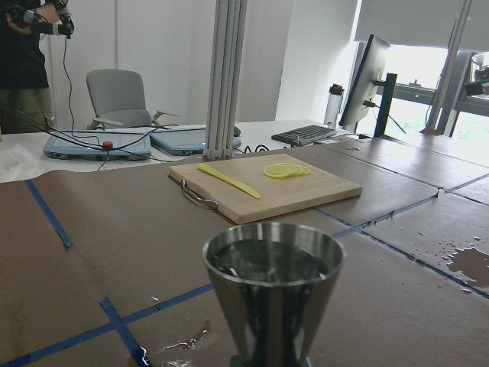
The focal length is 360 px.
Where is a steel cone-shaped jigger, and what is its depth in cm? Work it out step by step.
Pixel: (279, 310)
Edge pixels: (217, 294), (329, 294)
Span in the image = 329 - 217 = 112 px
True span ≈ 5.9 cm
Depth = focal length × true span / span in the image = 360 × 5.9 / 112 = 19.0 cm
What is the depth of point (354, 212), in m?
0.657
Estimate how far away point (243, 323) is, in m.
0.185
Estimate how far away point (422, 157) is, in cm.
114.2
